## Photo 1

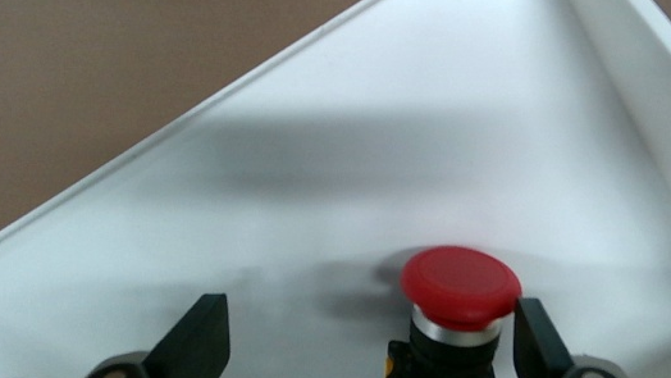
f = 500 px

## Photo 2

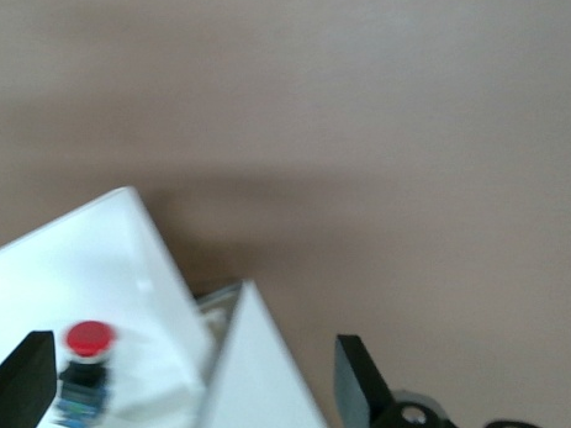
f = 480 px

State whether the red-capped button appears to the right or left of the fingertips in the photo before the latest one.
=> Right.
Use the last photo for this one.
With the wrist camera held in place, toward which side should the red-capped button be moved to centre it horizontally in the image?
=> Right.
